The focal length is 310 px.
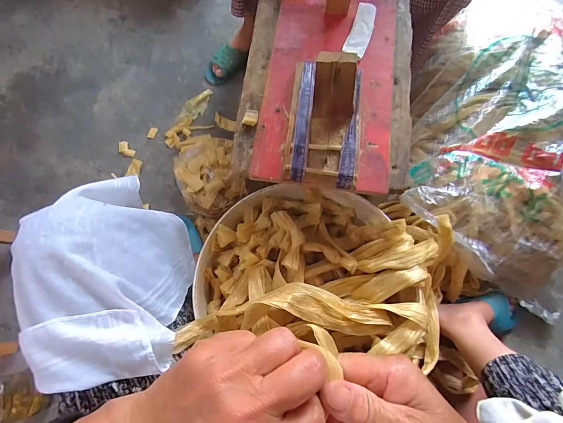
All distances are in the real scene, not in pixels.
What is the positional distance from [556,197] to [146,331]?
30.89 inches

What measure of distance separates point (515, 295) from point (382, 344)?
540 mm

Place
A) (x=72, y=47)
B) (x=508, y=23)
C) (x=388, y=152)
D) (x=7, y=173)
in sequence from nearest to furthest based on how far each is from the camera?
(x=388, y=152), (x=508, y=23), (x=7, y=173), (x=72, y=47)

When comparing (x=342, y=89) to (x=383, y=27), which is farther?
(x=383, y=27)

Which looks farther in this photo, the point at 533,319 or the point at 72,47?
the point at 72,47

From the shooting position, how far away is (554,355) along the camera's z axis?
73.1 cm

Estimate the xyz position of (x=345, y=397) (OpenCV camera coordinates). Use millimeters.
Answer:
(39, 113, 192)

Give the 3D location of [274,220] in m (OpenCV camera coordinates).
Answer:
(-0.010, 0.013, 0.443)

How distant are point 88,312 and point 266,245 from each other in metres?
0.214

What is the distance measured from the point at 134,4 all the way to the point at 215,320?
1.148m

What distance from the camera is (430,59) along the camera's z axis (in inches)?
30.74

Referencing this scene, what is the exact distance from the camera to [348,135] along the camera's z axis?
37.3 centimetres

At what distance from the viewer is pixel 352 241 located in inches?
18.33

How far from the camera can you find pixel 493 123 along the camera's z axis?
693mm

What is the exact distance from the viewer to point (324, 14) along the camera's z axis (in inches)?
17.85

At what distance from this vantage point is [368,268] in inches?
16.29

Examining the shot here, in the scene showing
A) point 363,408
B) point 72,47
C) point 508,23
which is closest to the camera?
point 363,408

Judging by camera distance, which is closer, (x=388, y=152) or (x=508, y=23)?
(x=388, y=152)

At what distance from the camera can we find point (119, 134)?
2.932 ft

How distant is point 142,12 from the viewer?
3.441 ft

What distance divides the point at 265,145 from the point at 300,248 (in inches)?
5.67

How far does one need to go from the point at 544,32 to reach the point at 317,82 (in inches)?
27.78

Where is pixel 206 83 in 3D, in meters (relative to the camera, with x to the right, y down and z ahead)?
(-0.226, -0.384, 0.944)
